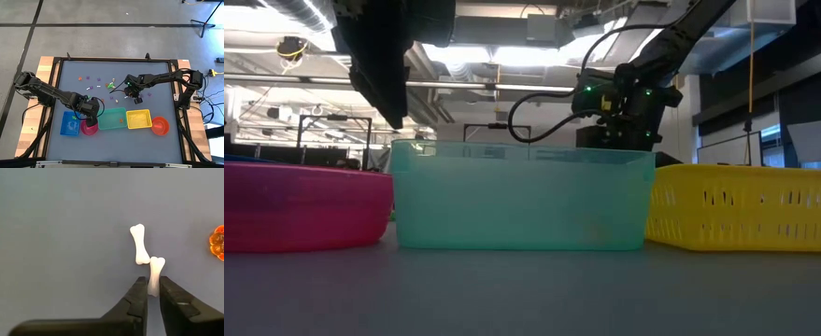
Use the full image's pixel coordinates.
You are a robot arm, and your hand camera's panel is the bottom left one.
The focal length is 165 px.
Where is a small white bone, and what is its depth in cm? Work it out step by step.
Pixel: (154, 275)
Edges: (151, 294), (158, 258)
Size in the image = sqrt((158 - 151)^2 + (294 - 258)^2) = 37 px
True size: about 2.4 cm
Depth = focal length * true size / size in the image = 165 * 2.4 / 37 = 10.7 cm
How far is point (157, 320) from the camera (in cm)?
10.8
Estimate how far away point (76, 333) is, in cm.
3.5
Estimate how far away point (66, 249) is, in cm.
10.2
